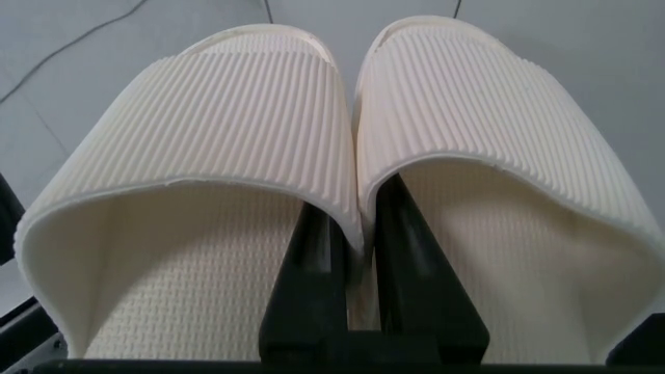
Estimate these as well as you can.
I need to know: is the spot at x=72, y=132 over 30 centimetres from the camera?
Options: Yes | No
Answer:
Yes
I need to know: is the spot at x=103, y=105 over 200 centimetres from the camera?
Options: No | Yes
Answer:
No
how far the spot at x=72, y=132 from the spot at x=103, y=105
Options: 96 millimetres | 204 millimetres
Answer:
96 millimetres
